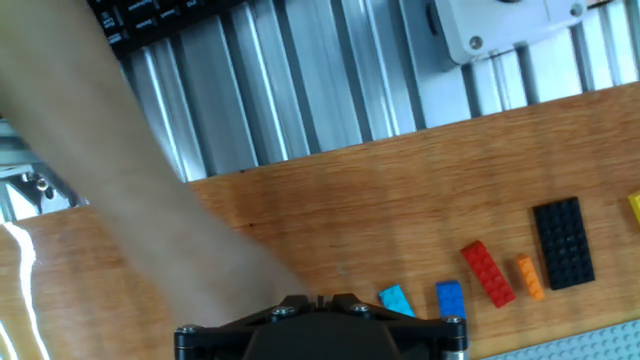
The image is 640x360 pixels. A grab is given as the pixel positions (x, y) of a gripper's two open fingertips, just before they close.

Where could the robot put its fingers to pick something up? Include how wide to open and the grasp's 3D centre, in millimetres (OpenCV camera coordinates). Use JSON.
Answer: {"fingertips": [[512, 237], [541, 315]], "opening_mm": 62, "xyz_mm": [149, 66, 333]}

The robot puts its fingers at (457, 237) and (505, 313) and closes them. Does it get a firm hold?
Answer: Yes

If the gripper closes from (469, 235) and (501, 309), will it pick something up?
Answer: Yes

